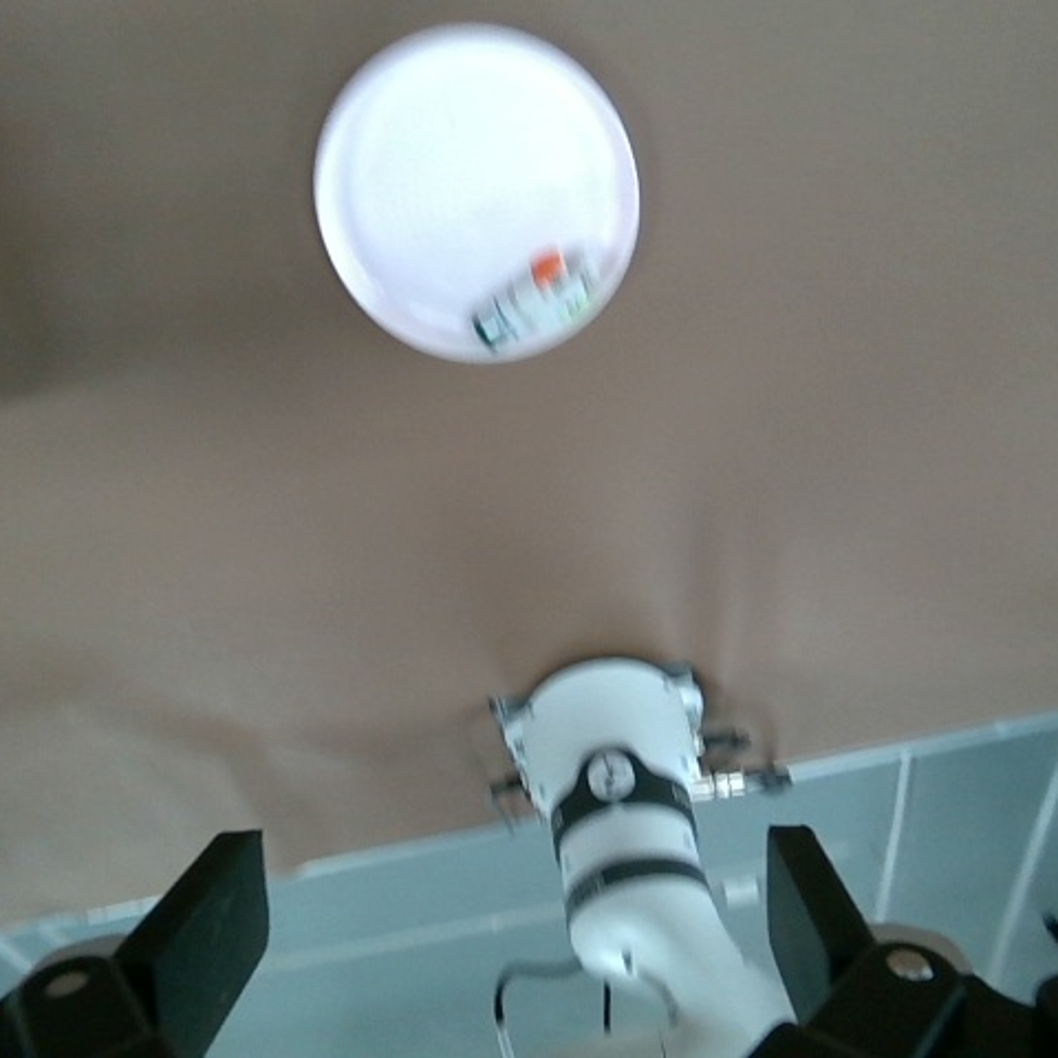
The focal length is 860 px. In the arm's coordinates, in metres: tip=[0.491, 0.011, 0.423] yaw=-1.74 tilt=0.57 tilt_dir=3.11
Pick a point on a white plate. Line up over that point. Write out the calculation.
White plate: at (472, 159)
Where the gripper would land: (480, 176)
Offset right in the image ≈ -0.004 m
Offset up in the image ≈ 0.010 m
Image right, in the arm's axes = (cos(yaw), sin(yaw)) = (cos(-1.74), sin(-1.74)) = (-0.168, -0.986)
Image up, in the arm's axes = (-sin(yaw), cos(yaw)) = (0.986, -0.168)
Move = offset right * image right + offset up * image up = -0.004 * (-0.168, -0.986) + 0.010 * (0.986, -0.168) = (0.011, 0.002) m
Target = tip + move = (0.491, 0.011) + (0.011, 0.002) = (0.502, 0.013) m
Length of the move = sqrt(0.011^2 + 0.002^2) = 0.011 m
Lined up before the move (within 0.02 m)? 0.011 < 0.02, so yes
